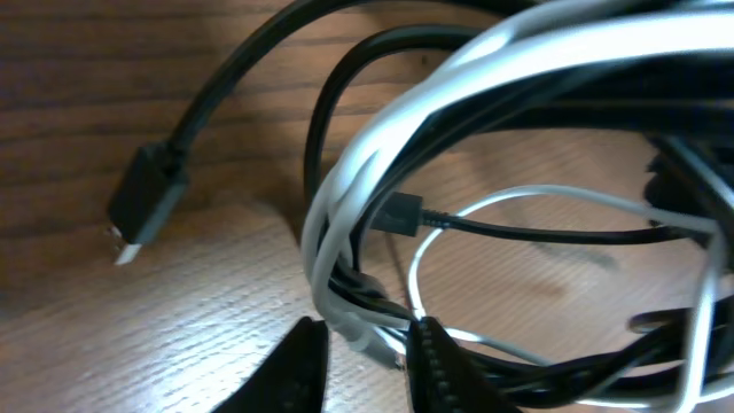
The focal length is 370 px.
range to the black plug at (154, 184) from gripper tips: 7 cm.
